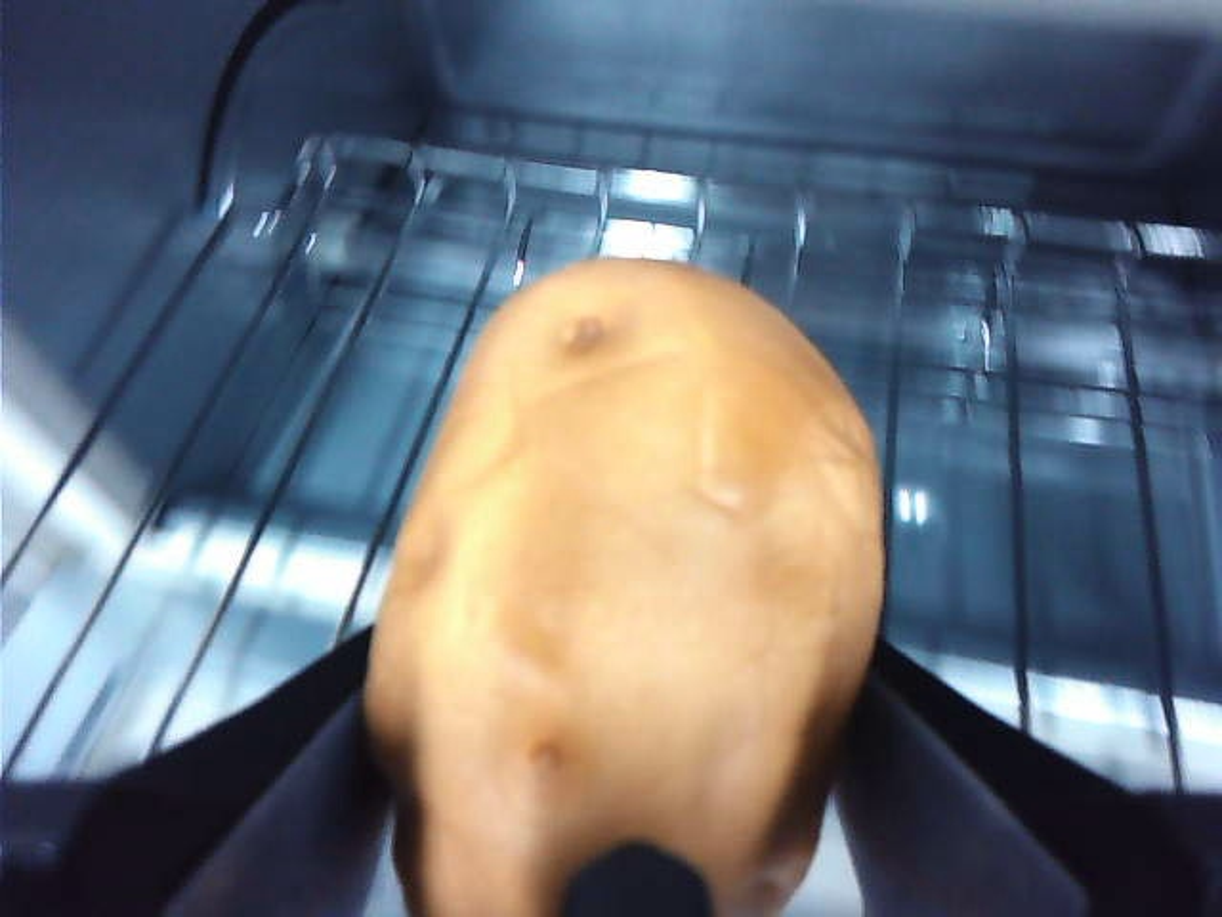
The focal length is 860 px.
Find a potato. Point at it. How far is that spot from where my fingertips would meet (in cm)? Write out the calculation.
Where the fingertips would meet: at (625, 621), depth ≈ 13.4 cm
Potato: at (625, 629), depth ≈ 7.8 cm
Forward = object depth - fingertip depth = 7.8 - 13.4 = -5.6 cm
Right of the fingertips ≈ 0.0 cm
Down from the fingertips ≈ -1.0 cm
Total distance = √(forward² + right² + down²) = √((-5.6)² + 0.0² + (-1.0)²) = 5.7 cm
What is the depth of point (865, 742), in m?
0.107
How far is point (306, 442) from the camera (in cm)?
23.1
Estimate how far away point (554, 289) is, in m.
0.096
